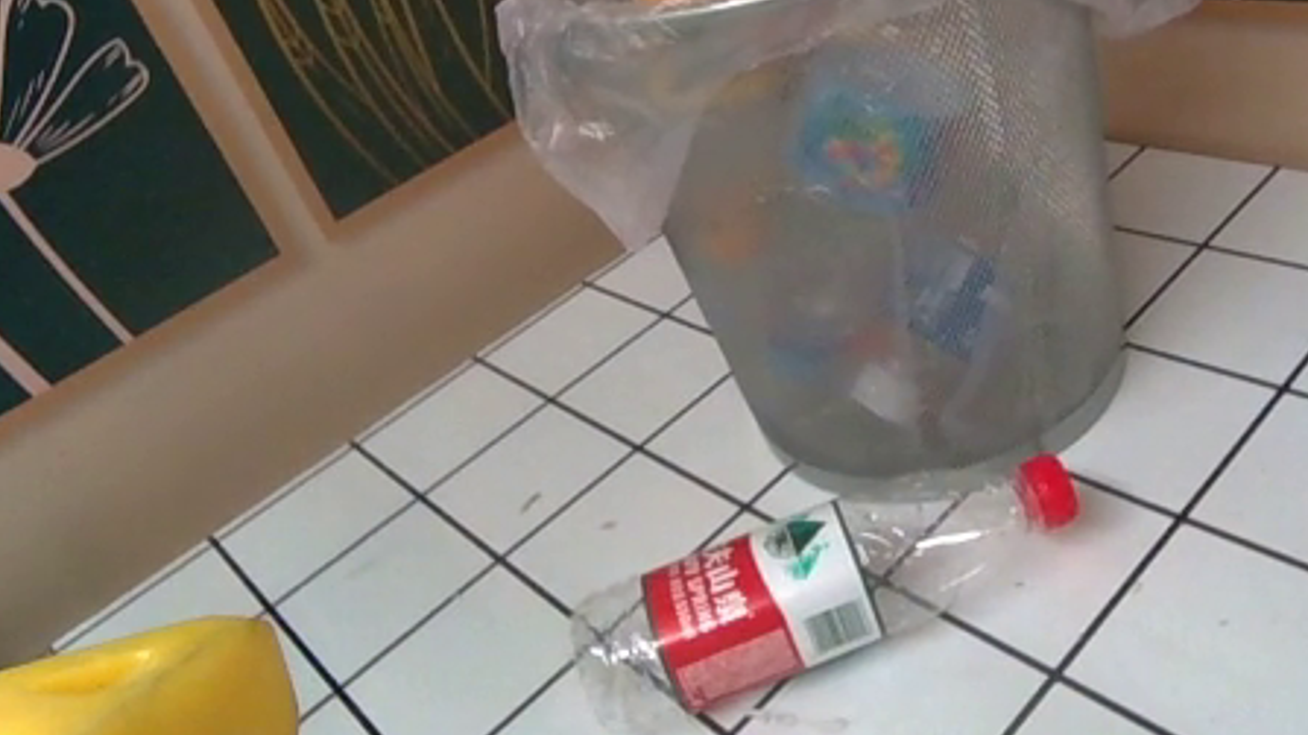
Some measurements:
1. From the image, estimate how long the bottle @ 785,598 really is. Give it in millimetres. A rough figure will do.
Approx. 224 millimeters
2. open gripper how much for the bottle @ 785,598 (millimetres)? A rough figure will do.
Approx. 60 millimeters
3. distance from camera to the grey bin (millimetres)? A rough figure will do.
Approx. 468 millimeters
